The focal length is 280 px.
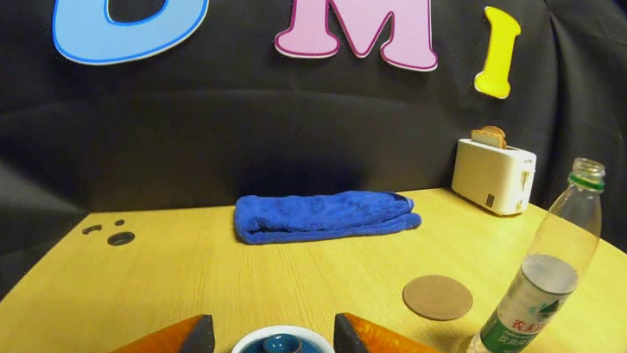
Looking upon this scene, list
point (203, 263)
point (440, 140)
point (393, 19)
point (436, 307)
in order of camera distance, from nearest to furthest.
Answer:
point (436, 307)
point (203, 263)
point (393, 19)
point (440, 140)

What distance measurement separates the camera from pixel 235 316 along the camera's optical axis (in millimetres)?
268

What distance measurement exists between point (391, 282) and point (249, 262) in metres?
0.209

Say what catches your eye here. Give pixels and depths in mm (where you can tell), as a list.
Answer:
- table [198,266]: 360 mm
- round brown coaster [437,297]: 300 mm
- uncapped clear water bottle [535,290]
- folded blue towel [326,215]: 522 mm
- white toaster [493,174]: 553 mm

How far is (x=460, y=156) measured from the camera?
2.180ft

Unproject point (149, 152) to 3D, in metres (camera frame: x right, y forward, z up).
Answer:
(-0.303, 0.451, 0.057)

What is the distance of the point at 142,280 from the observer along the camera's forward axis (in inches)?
12.10

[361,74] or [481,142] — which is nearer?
[361,74]

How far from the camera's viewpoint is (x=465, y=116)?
62.6 cm

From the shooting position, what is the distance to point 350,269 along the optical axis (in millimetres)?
373

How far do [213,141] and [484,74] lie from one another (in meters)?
0.686

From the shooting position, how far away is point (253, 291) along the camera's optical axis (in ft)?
1.039

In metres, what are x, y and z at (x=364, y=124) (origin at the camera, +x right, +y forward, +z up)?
(0.107, 0.561, 0.122)

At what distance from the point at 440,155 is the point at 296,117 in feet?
1.330

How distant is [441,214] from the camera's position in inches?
22.43

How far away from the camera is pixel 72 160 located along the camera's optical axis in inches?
15.30

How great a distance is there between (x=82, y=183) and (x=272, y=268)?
439mm

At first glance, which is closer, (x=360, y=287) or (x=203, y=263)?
(x=360, y=287)
